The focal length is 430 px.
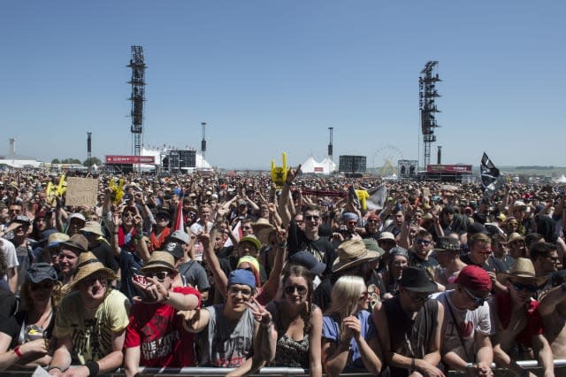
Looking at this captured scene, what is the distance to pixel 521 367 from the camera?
3092mm

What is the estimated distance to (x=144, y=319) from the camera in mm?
2902

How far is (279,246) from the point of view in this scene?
3.95m

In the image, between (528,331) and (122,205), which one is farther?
(122,205)

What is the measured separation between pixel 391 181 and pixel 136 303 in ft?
146

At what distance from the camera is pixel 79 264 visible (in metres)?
3.32

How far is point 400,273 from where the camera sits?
4.41 meters

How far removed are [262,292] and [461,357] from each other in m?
1.68

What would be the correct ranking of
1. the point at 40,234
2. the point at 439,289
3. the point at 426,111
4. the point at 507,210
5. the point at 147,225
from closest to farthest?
the point at 439,289 < the point at 40,234 < the point at 147,225 < the point at 507,210 < the point at 426,111

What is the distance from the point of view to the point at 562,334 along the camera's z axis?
3.31 meters

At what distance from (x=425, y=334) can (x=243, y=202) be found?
726 cm

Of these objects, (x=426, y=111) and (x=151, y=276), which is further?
(x=426, y=111)

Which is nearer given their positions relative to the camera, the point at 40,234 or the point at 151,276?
the point at 151,276

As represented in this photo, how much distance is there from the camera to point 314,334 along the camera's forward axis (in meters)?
2.87

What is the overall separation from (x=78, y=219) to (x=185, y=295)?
4073 millimetres

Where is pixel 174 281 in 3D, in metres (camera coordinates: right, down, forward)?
(-0.83, 0.72, 3.32)

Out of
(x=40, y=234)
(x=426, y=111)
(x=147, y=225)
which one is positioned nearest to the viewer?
(x=40, y=234)

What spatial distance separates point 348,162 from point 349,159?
51 centimetres

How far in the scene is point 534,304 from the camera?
3402 millimetres

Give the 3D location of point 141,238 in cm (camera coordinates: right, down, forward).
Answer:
(-152, 54, 466)

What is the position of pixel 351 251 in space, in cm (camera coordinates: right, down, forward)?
(60, 55, 376)

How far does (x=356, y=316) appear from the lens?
3064 millimetres

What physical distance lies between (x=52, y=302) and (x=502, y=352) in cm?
338
